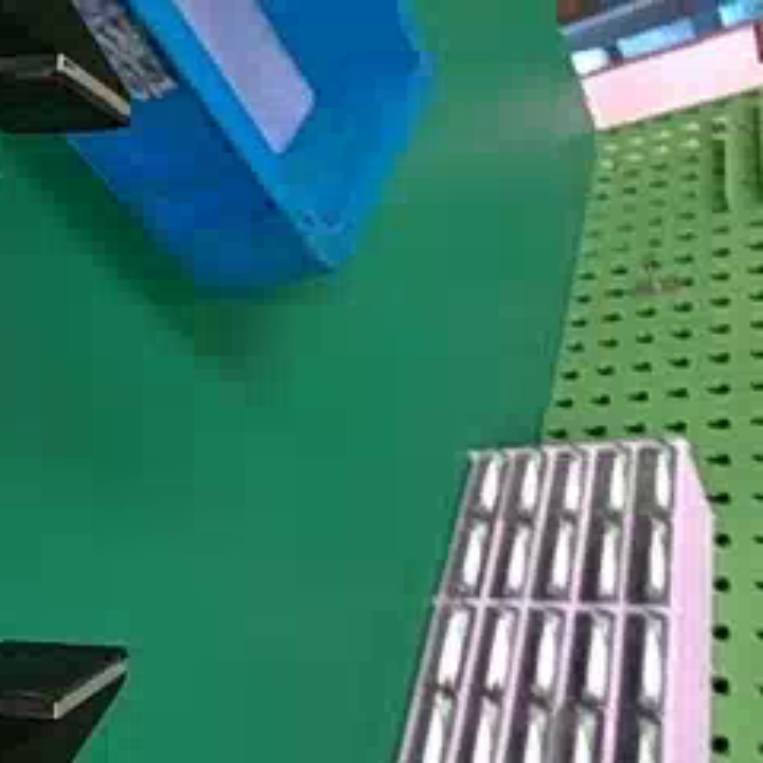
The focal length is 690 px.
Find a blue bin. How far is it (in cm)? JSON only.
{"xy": [252, 205], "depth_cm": 37.0}
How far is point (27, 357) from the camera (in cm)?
33.4
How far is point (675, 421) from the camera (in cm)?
82.9
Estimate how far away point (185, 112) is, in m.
0.341
